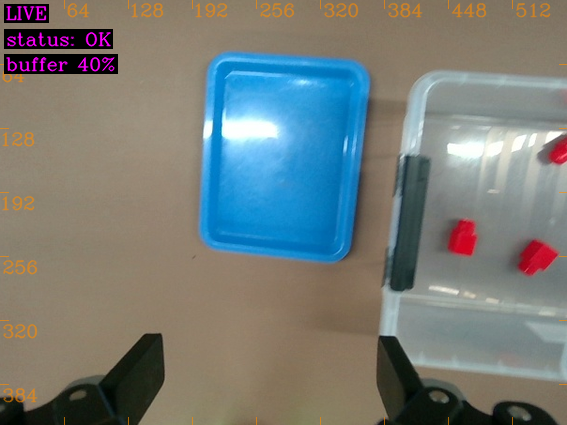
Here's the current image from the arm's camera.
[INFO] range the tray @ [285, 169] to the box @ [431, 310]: 35.7 centimeters
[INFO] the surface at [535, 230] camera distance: 60.2 centimeters
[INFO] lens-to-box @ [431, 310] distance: 63.1 centimeters
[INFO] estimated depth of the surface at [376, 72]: 59.7 centimeters
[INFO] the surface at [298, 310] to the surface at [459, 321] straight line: 27.9 centimeters
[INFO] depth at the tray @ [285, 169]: 63.5 centimeters
